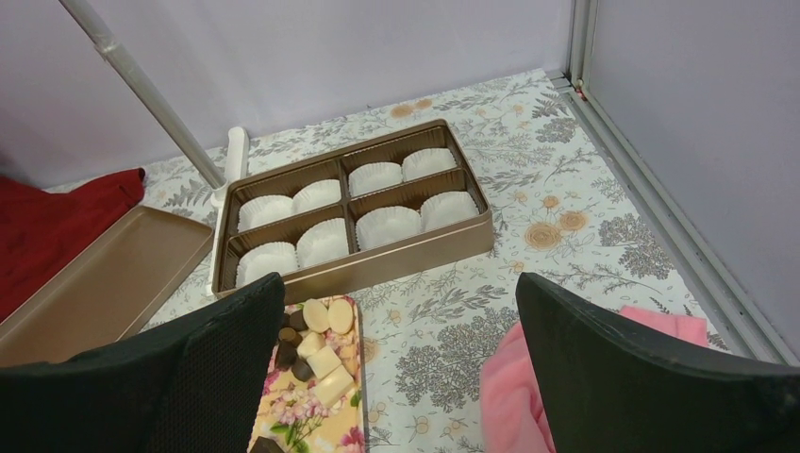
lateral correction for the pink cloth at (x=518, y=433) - Right: 8 cm
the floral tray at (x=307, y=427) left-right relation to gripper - Left
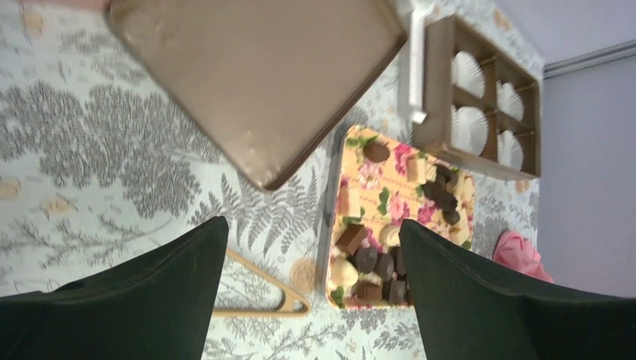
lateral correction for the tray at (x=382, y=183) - Right: 8 cm
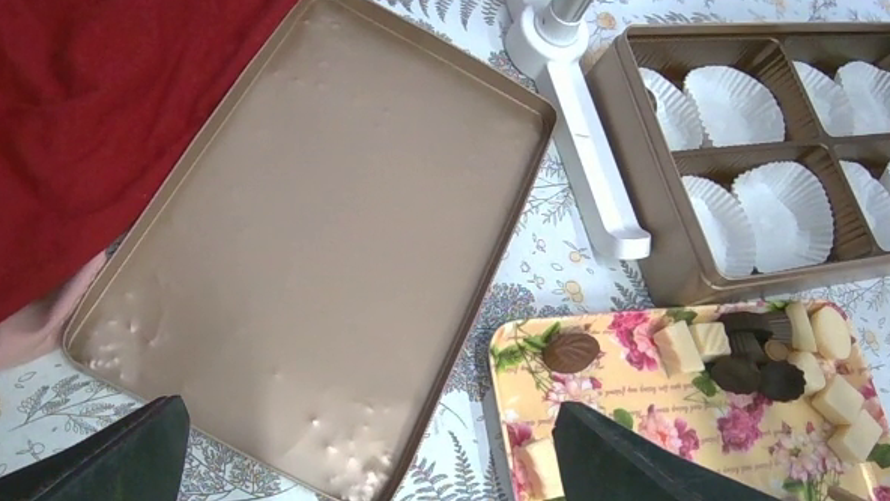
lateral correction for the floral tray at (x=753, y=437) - Right: 25 cm
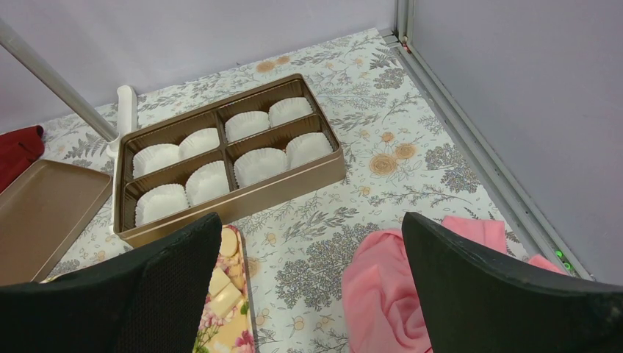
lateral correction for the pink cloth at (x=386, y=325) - Right: 6 cm
